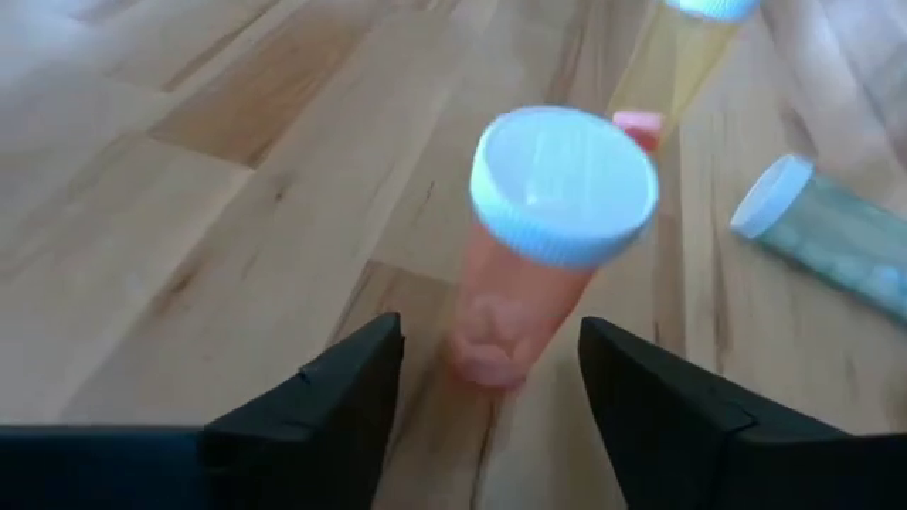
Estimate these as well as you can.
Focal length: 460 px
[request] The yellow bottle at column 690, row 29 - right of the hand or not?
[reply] Yes
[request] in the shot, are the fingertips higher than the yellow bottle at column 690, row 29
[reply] No
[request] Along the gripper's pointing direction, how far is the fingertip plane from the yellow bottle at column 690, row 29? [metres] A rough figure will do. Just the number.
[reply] 0.03
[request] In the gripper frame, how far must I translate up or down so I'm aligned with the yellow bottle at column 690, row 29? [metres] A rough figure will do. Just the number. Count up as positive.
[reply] 0.07
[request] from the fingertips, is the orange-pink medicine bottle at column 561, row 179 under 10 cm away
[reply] Yes
